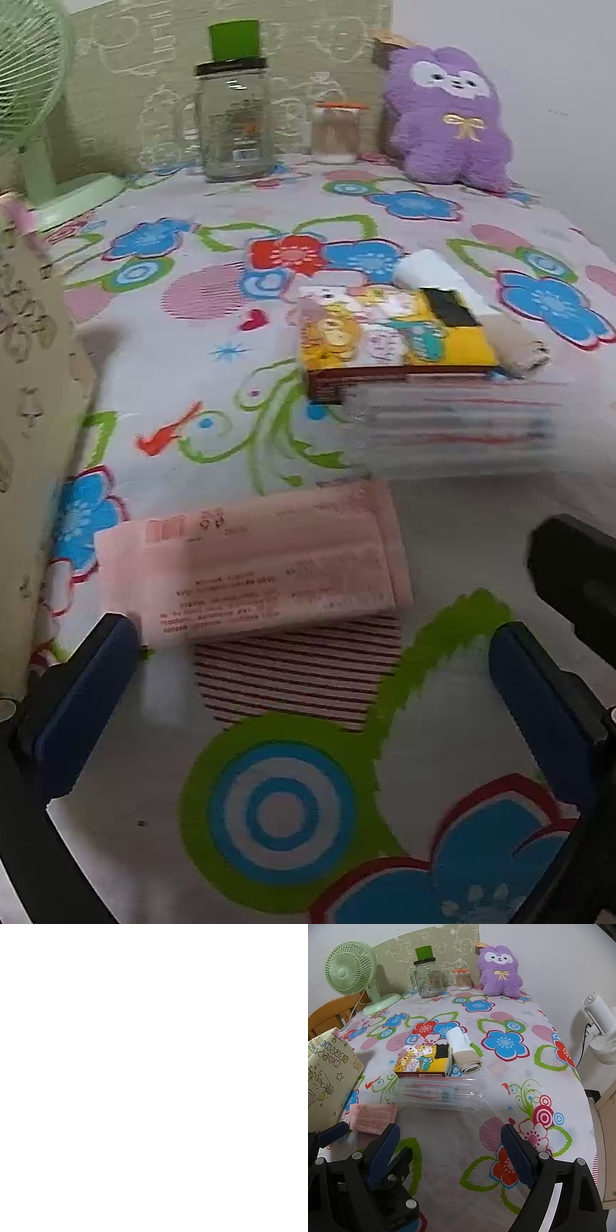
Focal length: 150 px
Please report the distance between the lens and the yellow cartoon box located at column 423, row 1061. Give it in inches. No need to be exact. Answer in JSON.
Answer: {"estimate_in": 7}
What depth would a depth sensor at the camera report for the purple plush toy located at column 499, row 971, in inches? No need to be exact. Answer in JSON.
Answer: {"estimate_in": 13}
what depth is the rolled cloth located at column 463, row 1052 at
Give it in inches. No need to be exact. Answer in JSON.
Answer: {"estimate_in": 8}
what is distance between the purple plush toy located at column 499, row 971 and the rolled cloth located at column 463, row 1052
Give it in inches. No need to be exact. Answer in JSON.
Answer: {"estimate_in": 13}
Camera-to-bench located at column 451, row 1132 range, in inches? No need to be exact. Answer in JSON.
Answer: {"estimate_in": 6}
